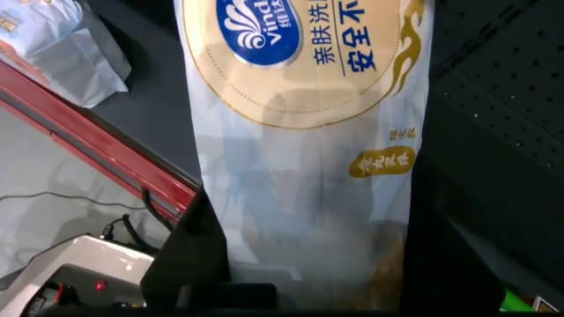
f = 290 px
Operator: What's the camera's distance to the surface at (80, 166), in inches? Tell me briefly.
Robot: The camera is 44.2 in from the surface at (80, 166).
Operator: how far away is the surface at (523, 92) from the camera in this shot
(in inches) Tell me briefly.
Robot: Approximately 13.8 in.
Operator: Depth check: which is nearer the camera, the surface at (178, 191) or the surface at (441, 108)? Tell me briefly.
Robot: Going with the surface at (178, 191).
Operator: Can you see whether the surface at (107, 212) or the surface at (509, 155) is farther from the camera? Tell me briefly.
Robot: The more distant is the surface at (107, 212).
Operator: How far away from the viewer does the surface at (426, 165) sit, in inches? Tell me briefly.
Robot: I'd estimate 15.5 in.
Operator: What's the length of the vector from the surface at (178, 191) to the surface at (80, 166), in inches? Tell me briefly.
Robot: My estimate is 40.7 in.
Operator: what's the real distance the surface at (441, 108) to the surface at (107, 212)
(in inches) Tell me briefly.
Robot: 45.1 in
